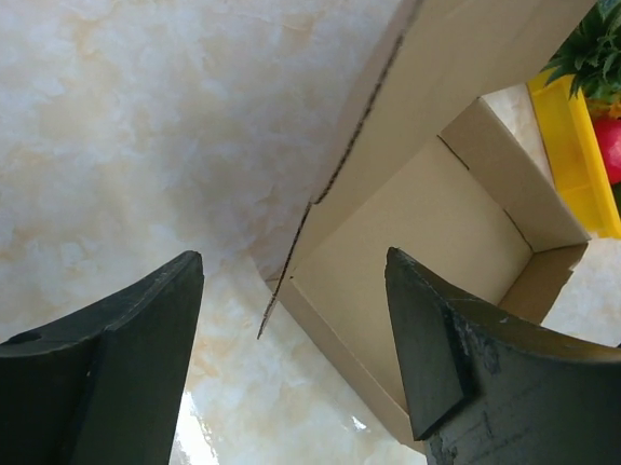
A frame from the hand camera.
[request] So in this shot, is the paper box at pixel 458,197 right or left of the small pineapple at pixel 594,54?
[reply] left
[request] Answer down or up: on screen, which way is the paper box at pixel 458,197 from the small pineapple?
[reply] down
